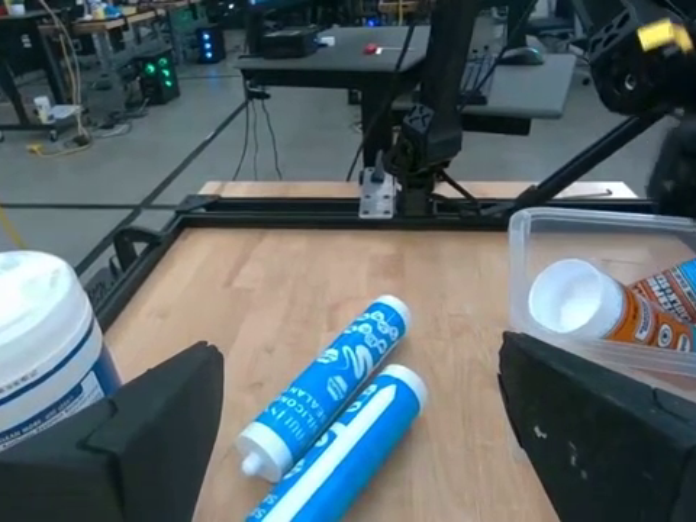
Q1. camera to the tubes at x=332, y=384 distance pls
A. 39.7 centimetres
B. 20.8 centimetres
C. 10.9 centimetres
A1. A. 39.7 centimetres

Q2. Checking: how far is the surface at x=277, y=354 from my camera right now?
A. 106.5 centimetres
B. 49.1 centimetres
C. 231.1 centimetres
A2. B. 49.1 centimetres

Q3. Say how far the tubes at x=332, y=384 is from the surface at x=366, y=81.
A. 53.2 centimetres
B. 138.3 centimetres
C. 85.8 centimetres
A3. C. 85.8 centimetres

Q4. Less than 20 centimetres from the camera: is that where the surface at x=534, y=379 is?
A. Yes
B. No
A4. A. Yes

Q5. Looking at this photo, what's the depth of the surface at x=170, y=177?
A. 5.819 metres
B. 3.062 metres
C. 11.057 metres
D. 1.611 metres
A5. B. 3.062 metres

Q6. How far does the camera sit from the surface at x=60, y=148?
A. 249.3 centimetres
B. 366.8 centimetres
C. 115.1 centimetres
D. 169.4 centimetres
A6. B. 366.8 centimetres

